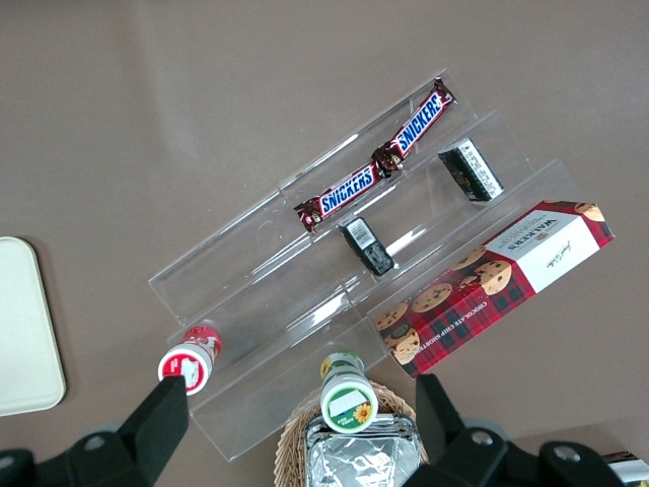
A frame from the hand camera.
Along the camera's viewing axis, point [383, 426] is 55.9cm out.
Along the camera's viewing axis, point [291, 177] is 57.6cm out.
Along the camera's viewing axis, point [197, 81] is 56.3cm out.
Along the camera's viewing axis, point [531, 242] is 38.2cm out.
Along the camera's viewing axis, point [331, 131] is 57.5cm out.
Along the camera's viewing axis, point [344, 398] is 36.6cm out.
The distance of point [197, 81] from point [291, 177] is about 18.5cm.
